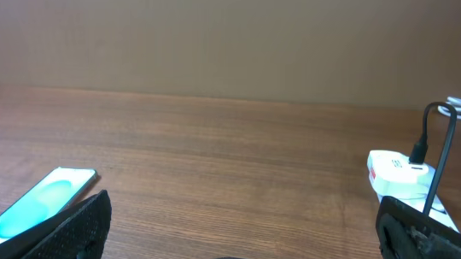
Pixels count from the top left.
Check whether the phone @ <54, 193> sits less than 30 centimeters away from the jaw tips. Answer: no
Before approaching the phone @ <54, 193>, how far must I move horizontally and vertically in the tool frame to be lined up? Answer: left: 24.7 centimeters; down: 17.8 centimeters
